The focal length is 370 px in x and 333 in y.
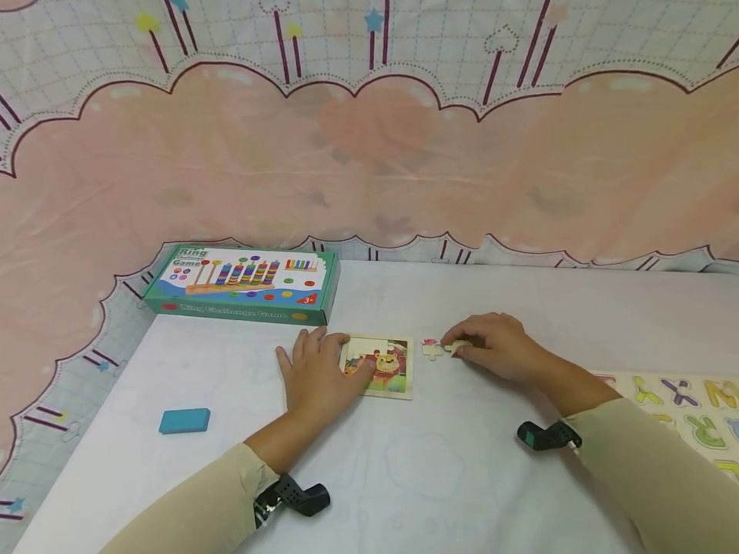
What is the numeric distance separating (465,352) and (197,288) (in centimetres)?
44.0

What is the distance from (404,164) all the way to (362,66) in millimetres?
147

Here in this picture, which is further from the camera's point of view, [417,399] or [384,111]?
[417,399]

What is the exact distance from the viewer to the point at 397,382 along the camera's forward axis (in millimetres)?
530

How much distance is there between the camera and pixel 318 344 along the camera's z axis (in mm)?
541

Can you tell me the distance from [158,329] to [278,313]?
0.218 meters

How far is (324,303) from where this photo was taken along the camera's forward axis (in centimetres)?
59.3

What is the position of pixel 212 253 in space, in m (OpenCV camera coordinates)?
(-0.287, -0.047, 0.655)

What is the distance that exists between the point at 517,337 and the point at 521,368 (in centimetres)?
4.8

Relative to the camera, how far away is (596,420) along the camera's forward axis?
1.283ft

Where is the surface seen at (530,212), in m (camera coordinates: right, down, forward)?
(0.248, -0.111, 0.587)

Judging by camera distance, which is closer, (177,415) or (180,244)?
(177,415)

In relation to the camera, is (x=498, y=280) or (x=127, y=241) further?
(x=498, y=280)

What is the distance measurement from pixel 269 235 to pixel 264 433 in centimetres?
38.5

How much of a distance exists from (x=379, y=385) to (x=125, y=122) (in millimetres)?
528

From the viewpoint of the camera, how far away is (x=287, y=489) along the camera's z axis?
15.62 inches

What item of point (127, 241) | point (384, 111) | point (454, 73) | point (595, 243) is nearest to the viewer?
point (454, 73)

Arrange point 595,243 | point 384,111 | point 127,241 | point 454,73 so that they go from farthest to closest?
point 595,243
point 127,241
point 384,111
point 454,73

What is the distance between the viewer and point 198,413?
1.585 ft

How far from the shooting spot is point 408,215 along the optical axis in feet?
1.976

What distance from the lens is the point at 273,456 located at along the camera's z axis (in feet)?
1.336

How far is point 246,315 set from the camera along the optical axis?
59.2 cm

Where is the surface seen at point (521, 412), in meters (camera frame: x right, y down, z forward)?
(0.202, 0.200, 0.502)
